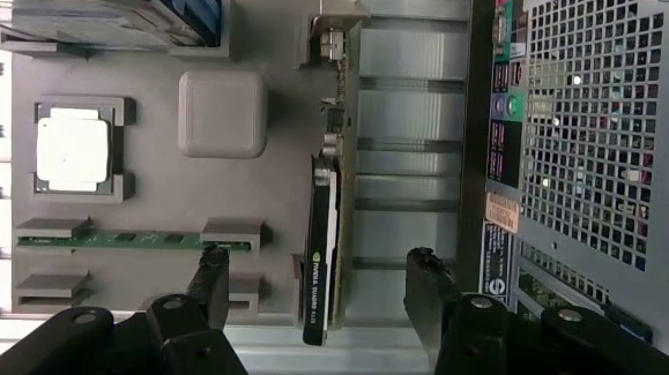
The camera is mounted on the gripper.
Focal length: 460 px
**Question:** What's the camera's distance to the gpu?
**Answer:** 217 mm.

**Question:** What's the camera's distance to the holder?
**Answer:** 149 mm.

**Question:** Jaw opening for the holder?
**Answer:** 29 mm.

